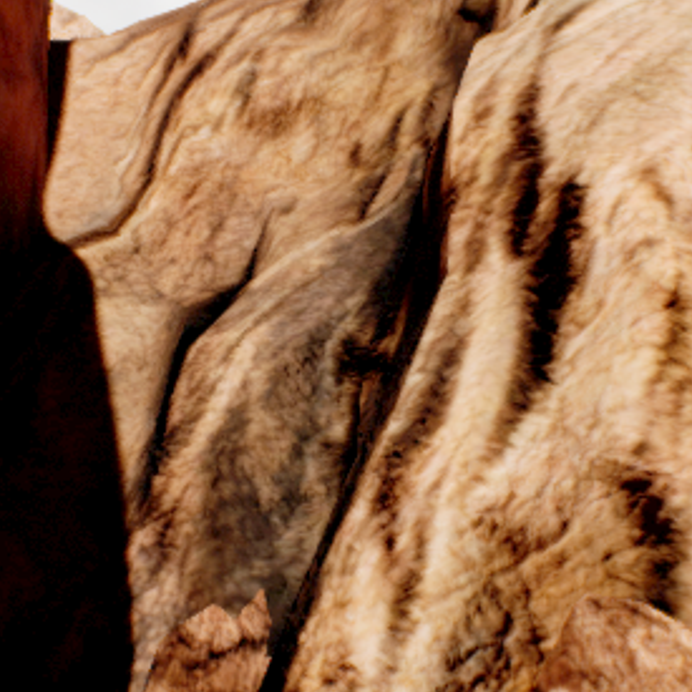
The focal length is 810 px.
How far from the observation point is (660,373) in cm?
323

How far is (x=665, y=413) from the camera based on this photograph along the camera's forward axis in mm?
3210

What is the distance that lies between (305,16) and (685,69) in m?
4.11

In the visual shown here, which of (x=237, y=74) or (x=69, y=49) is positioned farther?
(x=69, y=49)

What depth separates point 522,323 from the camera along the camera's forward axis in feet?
11.6

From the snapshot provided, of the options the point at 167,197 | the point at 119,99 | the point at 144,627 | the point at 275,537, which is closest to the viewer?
the point at 144,627

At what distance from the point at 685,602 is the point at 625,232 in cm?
145

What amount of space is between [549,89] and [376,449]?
2.03m

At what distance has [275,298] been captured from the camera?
5.38m

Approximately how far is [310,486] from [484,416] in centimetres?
191

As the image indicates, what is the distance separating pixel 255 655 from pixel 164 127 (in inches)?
172

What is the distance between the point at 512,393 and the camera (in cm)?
339

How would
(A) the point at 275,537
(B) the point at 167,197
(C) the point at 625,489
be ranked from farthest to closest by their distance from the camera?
1. (B) the point at 167,197
2. (A) the point at 275,537
3. (C) the point at 625,489

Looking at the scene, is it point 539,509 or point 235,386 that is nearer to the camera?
point 539,509

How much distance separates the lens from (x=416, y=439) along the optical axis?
3437 millimetres

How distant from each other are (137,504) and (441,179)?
261cm

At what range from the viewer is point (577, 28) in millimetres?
4512

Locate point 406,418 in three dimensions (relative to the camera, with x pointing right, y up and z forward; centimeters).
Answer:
(25, -32, 356)

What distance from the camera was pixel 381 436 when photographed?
364 centimetres

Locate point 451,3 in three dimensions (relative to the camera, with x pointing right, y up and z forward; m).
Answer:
(0.83, 2.78, 6.63)

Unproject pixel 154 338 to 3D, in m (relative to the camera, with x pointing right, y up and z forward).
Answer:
(-1.41, 0.05, 5.79)

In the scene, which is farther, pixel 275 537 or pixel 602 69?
pixel 275 537
